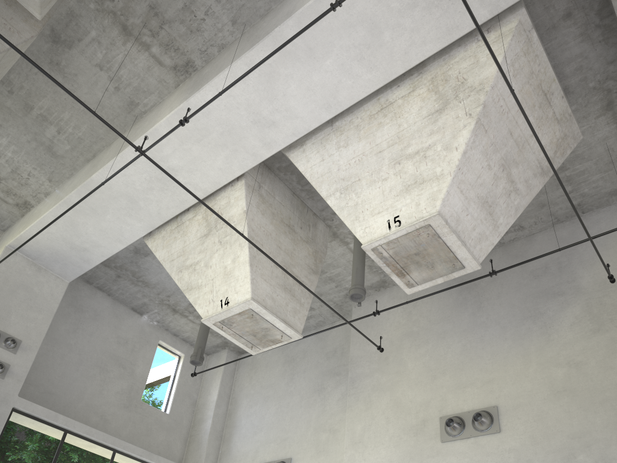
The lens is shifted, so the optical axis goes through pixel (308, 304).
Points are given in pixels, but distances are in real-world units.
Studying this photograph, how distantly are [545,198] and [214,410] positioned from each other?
29.7 ft

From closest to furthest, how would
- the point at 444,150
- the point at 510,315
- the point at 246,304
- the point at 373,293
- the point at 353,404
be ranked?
1. the point at 444,150
2. the point at 246,304
3. the point at 510,315
4. the point at 353,404
5. the point at 373,293

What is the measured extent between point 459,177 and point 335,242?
14.9ft

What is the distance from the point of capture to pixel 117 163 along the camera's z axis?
8.55m

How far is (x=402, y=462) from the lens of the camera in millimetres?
9236

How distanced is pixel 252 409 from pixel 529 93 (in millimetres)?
9459

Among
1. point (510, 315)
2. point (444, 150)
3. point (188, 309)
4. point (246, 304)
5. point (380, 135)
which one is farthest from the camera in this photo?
point (188, 309)

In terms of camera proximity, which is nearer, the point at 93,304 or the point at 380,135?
the point at 380,135

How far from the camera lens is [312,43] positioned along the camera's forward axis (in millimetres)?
6645

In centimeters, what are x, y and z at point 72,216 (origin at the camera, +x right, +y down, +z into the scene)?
(-431, -163, 968)

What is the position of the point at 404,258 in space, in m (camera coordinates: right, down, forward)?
(1.25, -0.61, 6.91)

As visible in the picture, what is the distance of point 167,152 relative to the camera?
828cm

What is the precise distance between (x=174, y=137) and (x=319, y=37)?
2721 millimetres

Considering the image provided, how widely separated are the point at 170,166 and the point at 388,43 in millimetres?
3896

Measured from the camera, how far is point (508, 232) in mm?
10001

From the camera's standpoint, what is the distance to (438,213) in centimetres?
624

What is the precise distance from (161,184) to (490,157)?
5.23 meters

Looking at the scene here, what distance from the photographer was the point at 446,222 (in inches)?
250

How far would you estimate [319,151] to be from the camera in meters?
7.78

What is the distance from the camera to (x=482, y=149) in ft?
21.1

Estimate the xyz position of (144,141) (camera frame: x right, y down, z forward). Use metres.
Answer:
(-2.08, -2.07, 6.70)

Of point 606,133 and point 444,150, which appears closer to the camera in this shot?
point 444,150

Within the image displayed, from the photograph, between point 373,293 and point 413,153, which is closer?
point 413,153
